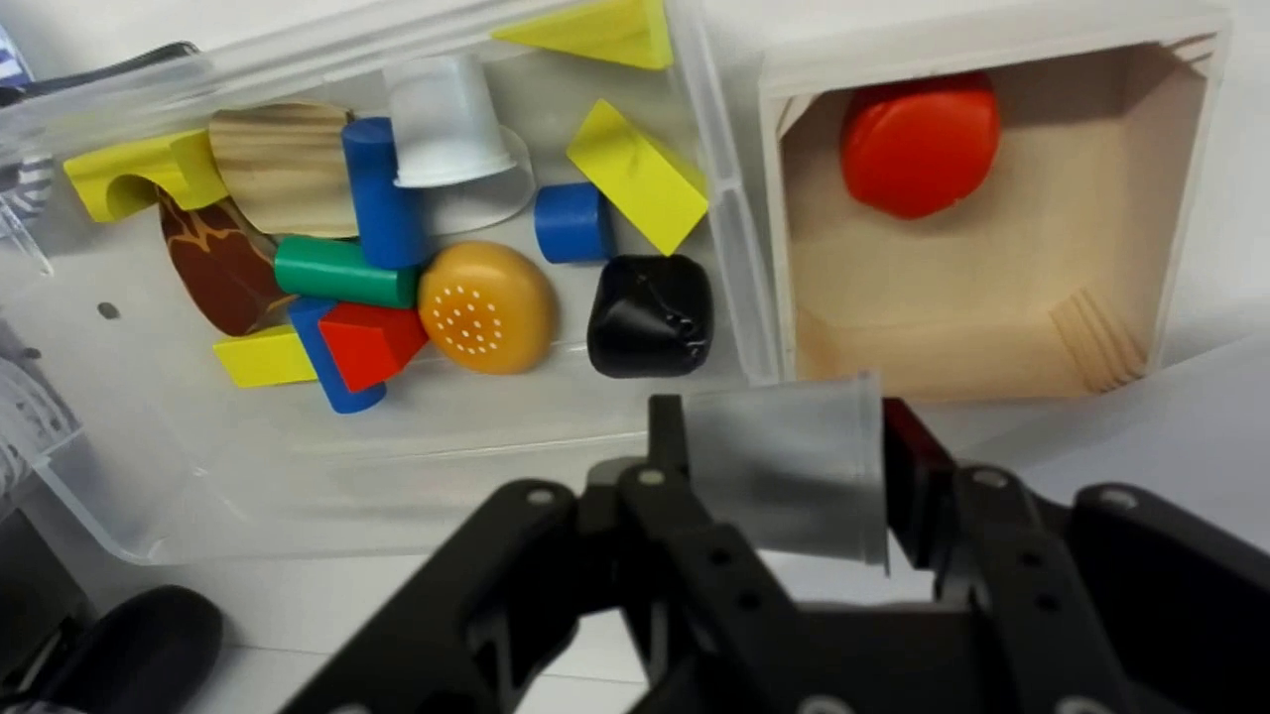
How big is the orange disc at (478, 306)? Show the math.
True size ≈ 6.7 cm
Edge pixels: (419, 303), (556, 312)
Size in the image = √((556 − 419)² + (312 − 303)²) = 137 px
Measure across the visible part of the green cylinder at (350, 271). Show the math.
True size ≈ 6.6 cm
Edge pixels: (275, 262), (418, 281)
Size in the image = √((418 − 275)² + (281 − 262)²) = 144 px
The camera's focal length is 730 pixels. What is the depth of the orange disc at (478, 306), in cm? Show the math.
Distance = focal length × true size / size in the image = 730 × 6.7 / 137 = 35.7 cm
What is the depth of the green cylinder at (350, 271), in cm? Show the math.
Distance = focal length × true size / size in the image = 730 × 6.6 / 144 = 33.5 cm
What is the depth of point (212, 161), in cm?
33.5
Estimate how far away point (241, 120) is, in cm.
32.2
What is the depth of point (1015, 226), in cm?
30.0
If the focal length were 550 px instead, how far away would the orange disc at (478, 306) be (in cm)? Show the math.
Distance = focal length × true size / size in the image = 550 × 6.7 / 137 = 26.9 cm
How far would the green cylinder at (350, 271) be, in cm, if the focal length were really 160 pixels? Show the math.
Distance = focal length × true size / size in the image = 160 × 6.6 / 144 = 7.3 cm
